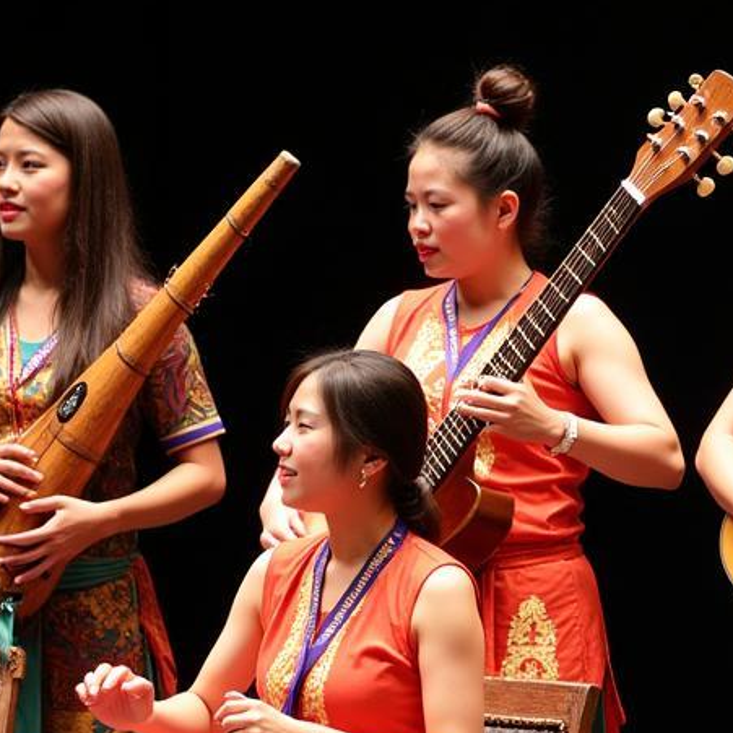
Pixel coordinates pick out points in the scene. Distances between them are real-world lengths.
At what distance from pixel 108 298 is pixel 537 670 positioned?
116 cm

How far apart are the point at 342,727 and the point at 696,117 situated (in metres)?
1.65

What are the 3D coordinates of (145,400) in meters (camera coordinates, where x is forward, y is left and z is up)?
(10.06, 0.36, -0.06)

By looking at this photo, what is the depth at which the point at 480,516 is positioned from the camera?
9047mm

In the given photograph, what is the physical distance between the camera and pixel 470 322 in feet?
30.9

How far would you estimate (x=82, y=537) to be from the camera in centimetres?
969

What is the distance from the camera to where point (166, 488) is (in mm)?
9909

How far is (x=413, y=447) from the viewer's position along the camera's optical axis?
8.22 metres

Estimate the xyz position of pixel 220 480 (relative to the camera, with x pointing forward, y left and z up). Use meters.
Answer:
(10.08, 0.24, -0.19)

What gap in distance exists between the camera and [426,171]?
9318 millimetres

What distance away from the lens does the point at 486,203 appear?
930 cm

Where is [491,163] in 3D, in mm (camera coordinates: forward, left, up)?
(9312, -191, 309)

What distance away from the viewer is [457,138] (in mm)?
9359

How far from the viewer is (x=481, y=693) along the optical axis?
8.01 m
